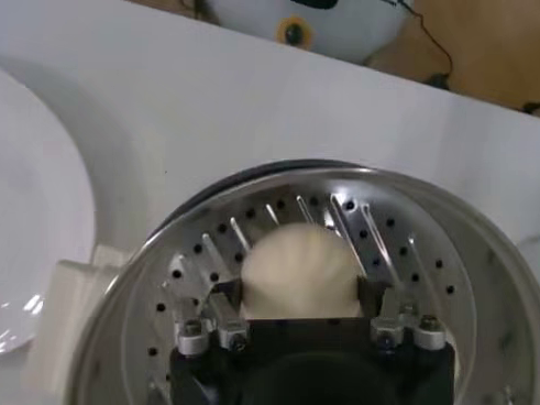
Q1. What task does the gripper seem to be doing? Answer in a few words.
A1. Handling a bun in a steamer

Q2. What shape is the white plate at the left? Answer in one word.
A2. Round

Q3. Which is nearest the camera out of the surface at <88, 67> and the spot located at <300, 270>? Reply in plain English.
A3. Comparing the surface at <88, 67> and the spot located at <300, 270>, the smaller distance from the camera belongs to the spot located at <300, 270>.

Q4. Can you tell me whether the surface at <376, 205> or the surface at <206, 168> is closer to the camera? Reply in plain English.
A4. Checking the surface at <376, 205> against the surface at <206, 168>, the one with less depth is the surface at <376, 205>.

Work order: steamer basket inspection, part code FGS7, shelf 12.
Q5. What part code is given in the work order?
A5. The part code in the work order is FGS7.

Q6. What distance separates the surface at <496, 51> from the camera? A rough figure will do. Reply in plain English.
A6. Relative to the camera, the surface at <496, 51> sits at a depth of 48 inches.

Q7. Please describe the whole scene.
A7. A black gripper with metal fittings is holding a pale, rounded bun over a shiny metal steamer basket with holes and raised ridges. The basket is on a white table, with part of a white plate to the left. Beyond the table's edge there is a brown floor, a pale object and a dark cord.

